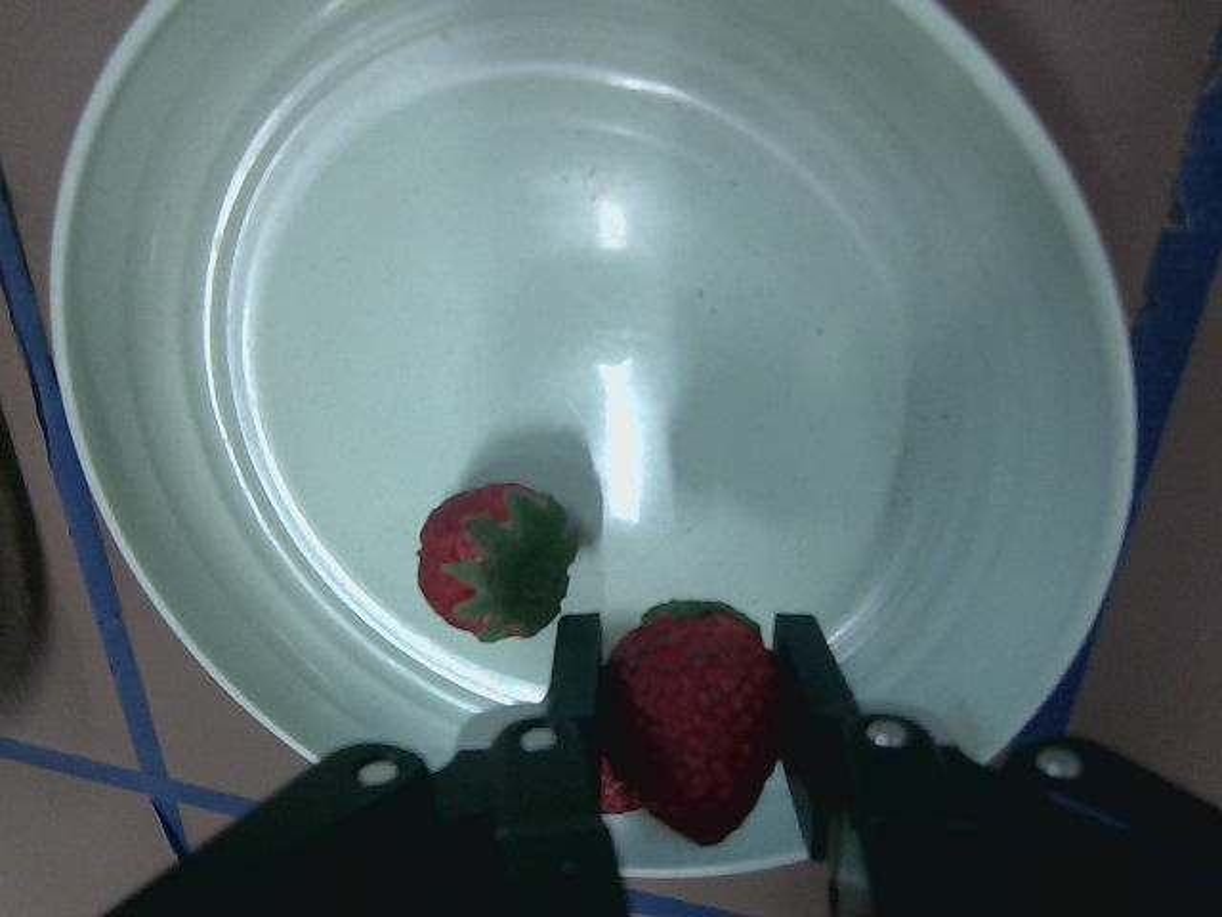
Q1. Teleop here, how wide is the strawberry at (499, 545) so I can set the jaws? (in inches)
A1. Probably around 1 inch.

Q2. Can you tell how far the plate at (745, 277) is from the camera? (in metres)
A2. Roughly 0.15 metres.

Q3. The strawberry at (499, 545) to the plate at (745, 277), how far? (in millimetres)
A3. The distance is about 66 millimetres.

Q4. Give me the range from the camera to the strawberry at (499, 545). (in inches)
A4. That's 7 inches.

